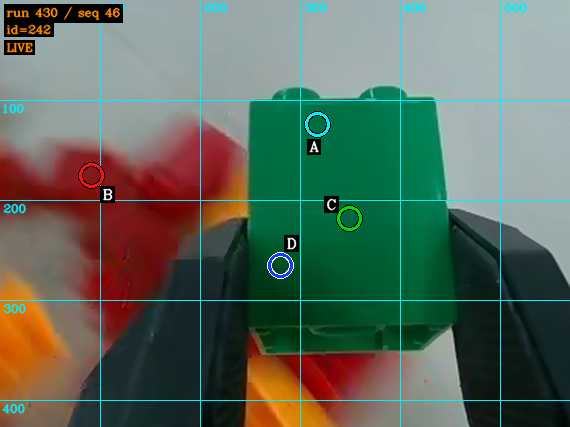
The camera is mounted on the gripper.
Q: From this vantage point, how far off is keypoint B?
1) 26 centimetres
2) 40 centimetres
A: 1
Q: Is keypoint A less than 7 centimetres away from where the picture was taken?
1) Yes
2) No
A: 2
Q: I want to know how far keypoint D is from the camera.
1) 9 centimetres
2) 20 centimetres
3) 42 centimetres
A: 1
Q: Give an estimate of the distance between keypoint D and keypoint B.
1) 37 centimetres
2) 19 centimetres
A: 2
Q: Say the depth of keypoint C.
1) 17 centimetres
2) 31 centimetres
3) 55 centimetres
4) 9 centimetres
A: 4
